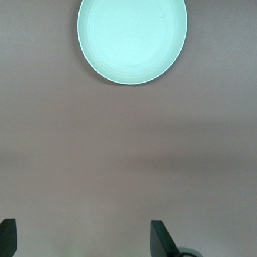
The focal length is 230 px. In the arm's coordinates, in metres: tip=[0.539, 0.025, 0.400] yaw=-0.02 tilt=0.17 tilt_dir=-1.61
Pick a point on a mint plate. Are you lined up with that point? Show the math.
Mint plate: at (132, 38)
Spot straight below the gripper: (94, 119)
Gap right in the picture ≈ 0.084 m
Gap up in the picture ≈ 0.181 m
Picture right, in the arm's axes = (cos(yaw), sin(yaw)) = (cos(-0.02), sin(-0.02)) = (1.000, -0.020)
Picture up, in the arm's axes = (-sin(yaw), cos(yaw)) = (0.020, 1.000)
Move = gap right × picture right + gap up × picture up = 0.084 × (1.000, -0.020) + 0.181 × (0.020, 1.000) = (0.088, 0.179) m
Goal = tip + move = (0.539, 0.025) + (0.088, 0.179) = (0.627, 0.204) m
Distance to move = √(0.088² + 0.179²) = 0.199 m
Lined up (within 0.02 m)? 0.199 ≥ 0.02, so no
